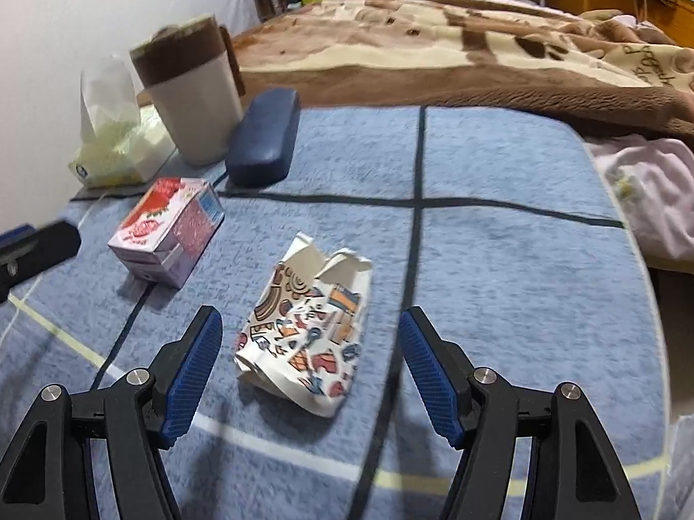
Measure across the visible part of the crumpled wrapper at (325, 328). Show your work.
Physical size ≈ 5.1 cm
Opposite edges: (260, 297), (362, 346)
Size in the image = √((362 - 260)² + (346 - 297)²) = 113 px
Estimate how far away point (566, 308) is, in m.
0.119
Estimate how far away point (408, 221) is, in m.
0.186
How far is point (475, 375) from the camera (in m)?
0.073
